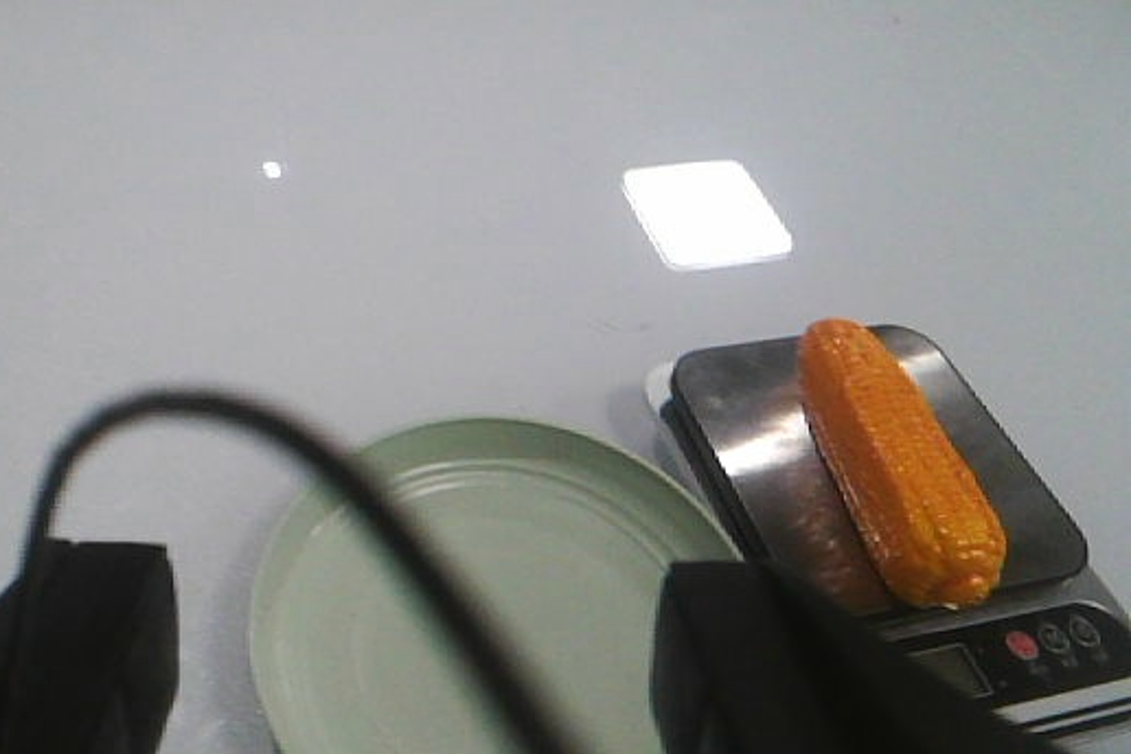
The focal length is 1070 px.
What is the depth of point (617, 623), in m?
0.429
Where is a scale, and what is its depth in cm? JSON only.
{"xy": [1040, 652], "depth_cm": 41.7}
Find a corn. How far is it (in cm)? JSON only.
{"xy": [919, 507], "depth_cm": 39.6}
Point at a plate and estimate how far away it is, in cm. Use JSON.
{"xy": [564, 531], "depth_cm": 45.4}
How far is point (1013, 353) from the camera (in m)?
0.564
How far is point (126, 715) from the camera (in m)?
0.091
